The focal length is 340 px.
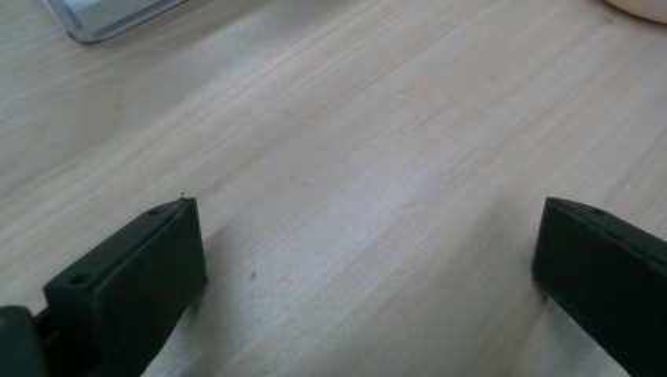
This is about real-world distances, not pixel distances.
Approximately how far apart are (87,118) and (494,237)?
5.90 inches

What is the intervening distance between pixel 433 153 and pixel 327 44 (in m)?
0.065

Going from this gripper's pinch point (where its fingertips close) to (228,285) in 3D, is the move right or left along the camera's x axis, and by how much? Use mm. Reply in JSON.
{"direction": "left", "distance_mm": 41}

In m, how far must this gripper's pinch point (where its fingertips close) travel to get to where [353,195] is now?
0.006

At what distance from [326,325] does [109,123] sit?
0.349 ft

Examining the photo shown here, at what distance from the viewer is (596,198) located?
11.4cm

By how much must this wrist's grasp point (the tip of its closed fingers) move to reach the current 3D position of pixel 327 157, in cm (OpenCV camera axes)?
(-1.2, -1.8, 0.6)

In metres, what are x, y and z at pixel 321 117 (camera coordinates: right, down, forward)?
(-0.004, -0.027, 0.127)

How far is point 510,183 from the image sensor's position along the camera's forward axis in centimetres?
11.6

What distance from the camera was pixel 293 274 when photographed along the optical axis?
0.102 m

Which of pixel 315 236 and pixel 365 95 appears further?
pixel 365 95

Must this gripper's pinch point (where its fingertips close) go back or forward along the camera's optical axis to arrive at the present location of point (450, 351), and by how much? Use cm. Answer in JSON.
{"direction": "back", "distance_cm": 2.0}

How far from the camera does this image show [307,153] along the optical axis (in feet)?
0.395

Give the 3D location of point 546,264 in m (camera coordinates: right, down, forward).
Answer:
(0.053, 0.019, 0.084)

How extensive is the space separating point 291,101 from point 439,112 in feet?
0.185

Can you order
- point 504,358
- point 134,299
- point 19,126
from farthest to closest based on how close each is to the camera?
point 19,126, point 504,358, point 134,299

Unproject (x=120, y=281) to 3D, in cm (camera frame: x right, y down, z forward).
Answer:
(-3.6, 1.6, 5.7)

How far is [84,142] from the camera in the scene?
12.1 cm

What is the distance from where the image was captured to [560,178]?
0.385ft

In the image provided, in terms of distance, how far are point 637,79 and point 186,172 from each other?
0.587 ft

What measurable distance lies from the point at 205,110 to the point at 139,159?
2.9 cm

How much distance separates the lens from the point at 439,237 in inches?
4.24

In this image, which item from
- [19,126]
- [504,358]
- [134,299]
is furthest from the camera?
[19,126]

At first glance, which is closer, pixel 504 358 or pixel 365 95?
pixel 504 358

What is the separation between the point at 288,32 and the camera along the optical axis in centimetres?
14.6

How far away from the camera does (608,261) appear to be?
0.068 meters

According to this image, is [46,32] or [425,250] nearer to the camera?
[425,250]
